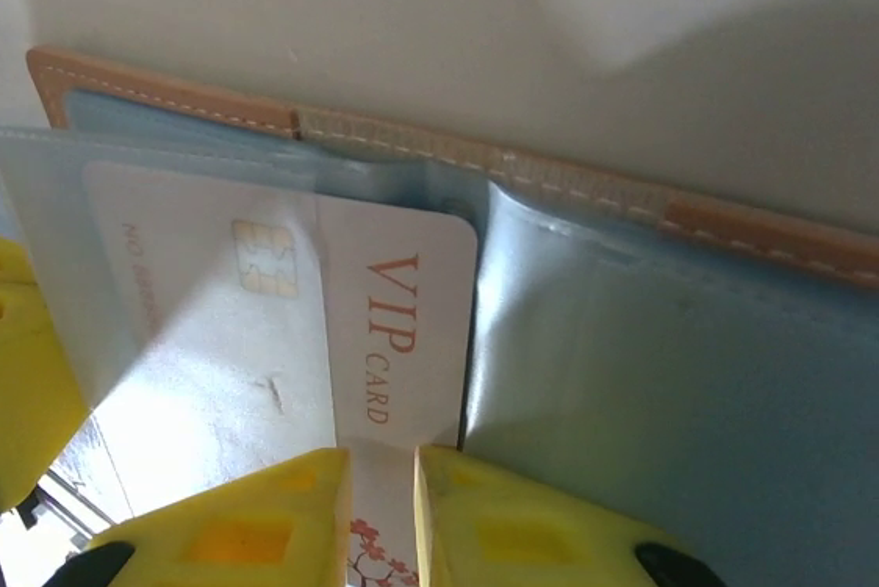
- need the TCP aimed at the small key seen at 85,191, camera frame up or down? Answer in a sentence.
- I can't tell, because I don't see any small key.
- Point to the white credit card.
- 402,313
